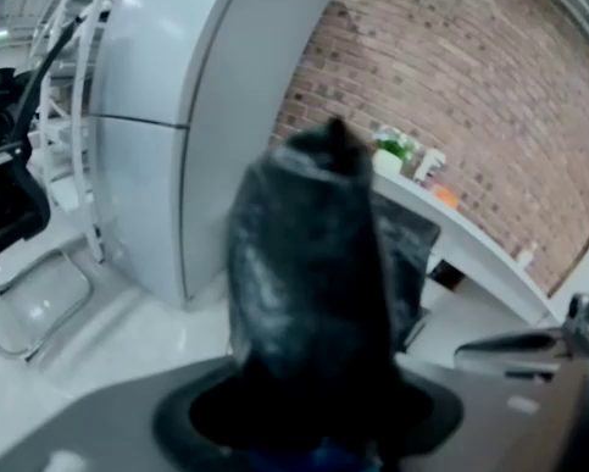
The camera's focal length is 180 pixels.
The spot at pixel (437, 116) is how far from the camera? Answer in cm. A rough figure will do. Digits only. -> 59
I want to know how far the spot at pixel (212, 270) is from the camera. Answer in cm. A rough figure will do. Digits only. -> 82
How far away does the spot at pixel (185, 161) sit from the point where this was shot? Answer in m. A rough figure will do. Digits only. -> 0.43
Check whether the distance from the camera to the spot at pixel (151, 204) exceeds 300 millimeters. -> yes
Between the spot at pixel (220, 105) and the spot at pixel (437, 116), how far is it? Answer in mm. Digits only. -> 817
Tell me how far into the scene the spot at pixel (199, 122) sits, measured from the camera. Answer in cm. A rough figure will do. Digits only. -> 40
